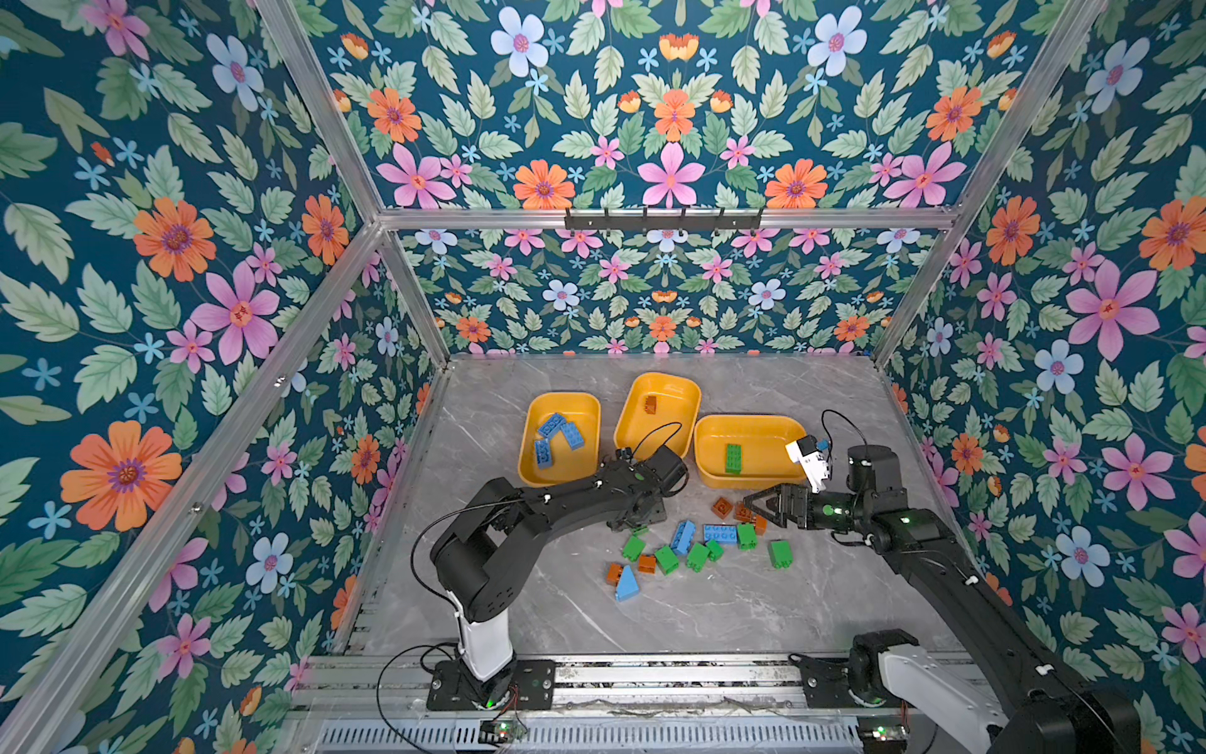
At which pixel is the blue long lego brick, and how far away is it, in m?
(557, 420), 1.064 m
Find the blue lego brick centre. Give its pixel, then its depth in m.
(683, 530), 0.894 m
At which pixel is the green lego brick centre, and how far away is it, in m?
(746, 533), 0.896 m
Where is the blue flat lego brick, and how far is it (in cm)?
(725, 532), 89.8 cm
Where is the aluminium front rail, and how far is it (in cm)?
(620, 708), 73.5 cm
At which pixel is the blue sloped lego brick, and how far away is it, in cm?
(627, 588), 83.0 cm
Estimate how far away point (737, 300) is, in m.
1.131
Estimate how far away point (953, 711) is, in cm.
51.6
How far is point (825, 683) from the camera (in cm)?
74.9
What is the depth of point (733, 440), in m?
1.055
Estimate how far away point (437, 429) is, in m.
1.096
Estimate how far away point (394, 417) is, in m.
1.057
